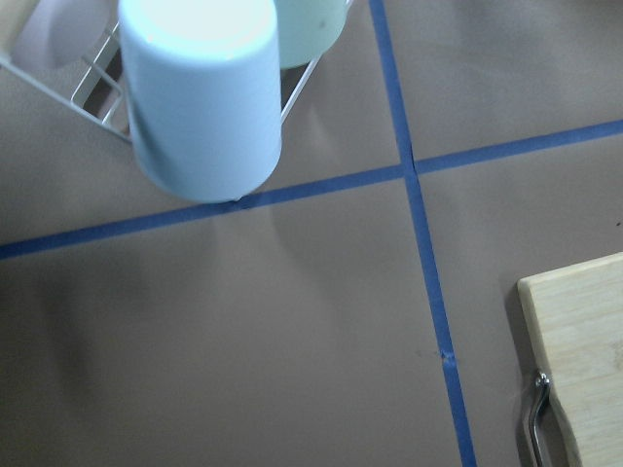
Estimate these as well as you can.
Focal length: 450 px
I need to know if the spot at <338, 72> is closer than 10 centimetres to the camera. -> no
Kindly provide the distance between the spot at <534, 160> and the spot at <260, 256>. Roughly is fine. Write numbers in words. -> twenty centimetres
how far away is the spot at <117, 343> from the camera in this shot
Roughly is fine. Write numbers in words. -> thirty-one centimetres
what is distance of the spot at <532, 84> to the camera
Roughly is fine. Write numbers in words. -> thirty-two centimetres
Need depth of the spot at <260, 256> from the camera. Roughly is fine. Write numbers in words. -> thirty-one centimetres
